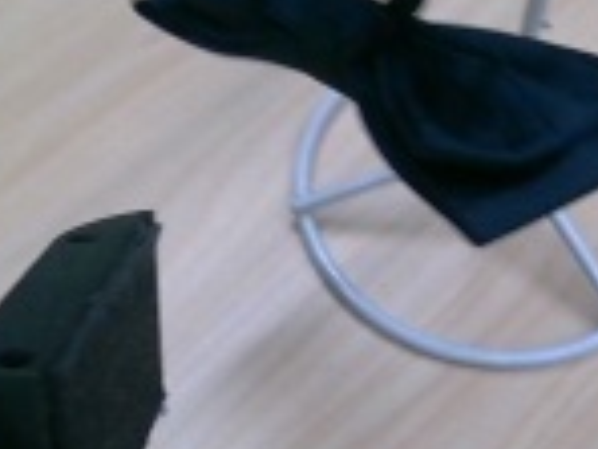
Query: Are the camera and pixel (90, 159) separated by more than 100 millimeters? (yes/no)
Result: yes
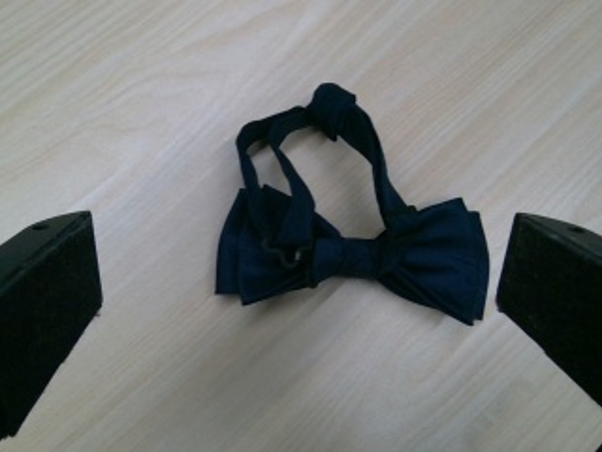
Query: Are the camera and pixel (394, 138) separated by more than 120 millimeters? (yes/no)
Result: yes
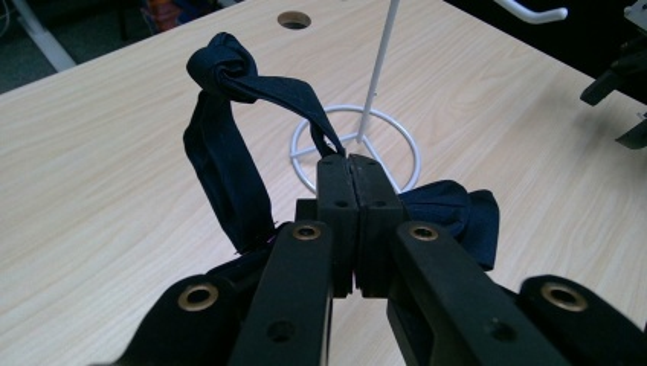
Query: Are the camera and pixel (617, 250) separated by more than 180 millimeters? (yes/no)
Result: yes
